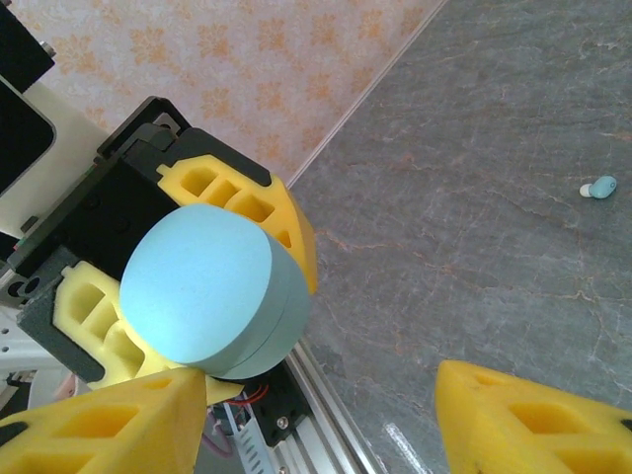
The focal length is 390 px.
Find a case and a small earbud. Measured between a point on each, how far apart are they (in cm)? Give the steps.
Case: pixel (202, 286), depth ~ 9.3 cm
Small earbud: pixel (598, 187), depth ~ 34.6 cm
Offset across the image ~ 28.6 cm
Depth offset = 34.6 - 9.3 = 25.3 cm
Distance = sqrt(offset across the image**2 + depth offset**2) = sqrt(28.6**2 + 25.3**2) = 38.2 cm
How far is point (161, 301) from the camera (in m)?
0.098
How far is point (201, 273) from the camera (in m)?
0.096
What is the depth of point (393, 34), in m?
0.717
